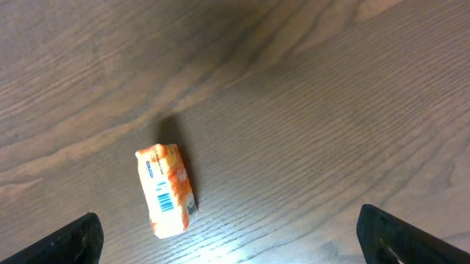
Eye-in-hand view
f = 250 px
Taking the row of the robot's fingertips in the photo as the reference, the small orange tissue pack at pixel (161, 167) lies above it.
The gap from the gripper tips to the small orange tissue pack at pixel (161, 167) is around 0.123 meters.
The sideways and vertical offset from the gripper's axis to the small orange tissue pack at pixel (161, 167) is 0.052 meters left and 0.035 meters down.
